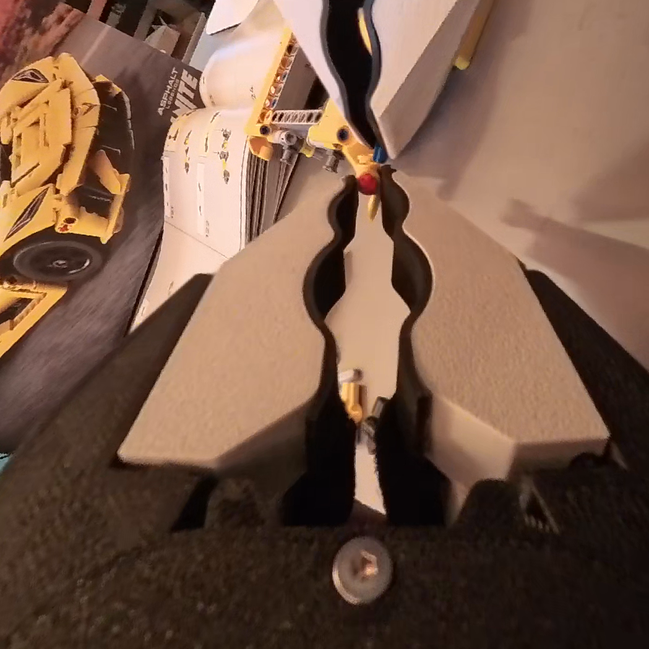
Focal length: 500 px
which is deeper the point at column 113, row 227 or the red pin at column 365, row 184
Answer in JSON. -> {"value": "point at column 113, row 227"}
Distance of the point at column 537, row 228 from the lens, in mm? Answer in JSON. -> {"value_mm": 162}
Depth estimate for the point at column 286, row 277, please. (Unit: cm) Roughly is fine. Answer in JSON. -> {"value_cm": 9}
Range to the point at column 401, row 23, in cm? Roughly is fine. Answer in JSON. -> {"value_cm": 10}
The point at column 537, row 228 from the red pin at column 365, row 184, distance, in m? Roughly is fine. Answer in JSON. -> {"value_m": 0.07}
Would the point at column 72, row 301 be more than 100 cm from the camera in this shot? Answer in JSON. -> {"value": false}
